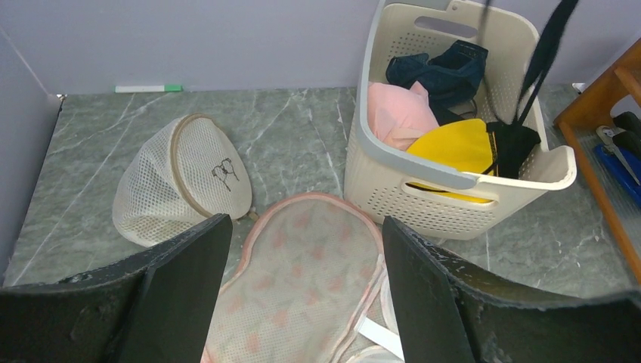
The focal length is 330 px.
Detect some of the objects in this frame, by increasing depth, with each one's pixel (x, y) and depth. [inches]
- white mesh laundry bag: [189, 172], 16.0 in
- beige plastic laundry basket: [378, 175], 16.1 in
- yellow cloth: [463, 145], 17.3 in
- pink cloth: [397, 116], 18.7 in
- white mesh laundry bag: [310, 268], 18.8 in
- blue plastic object: [616, 169], 24.1 in
- scissors: [606, 134], 25.5 in

